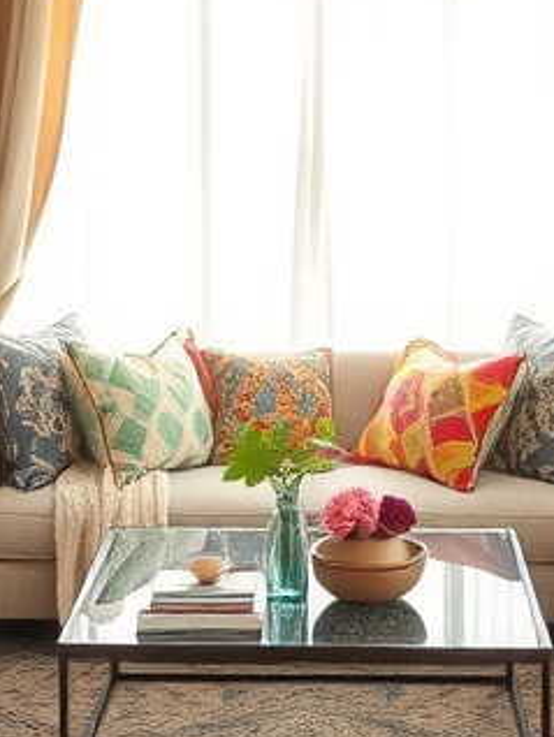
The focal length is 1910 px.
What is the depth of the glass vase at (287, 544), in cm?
393.0
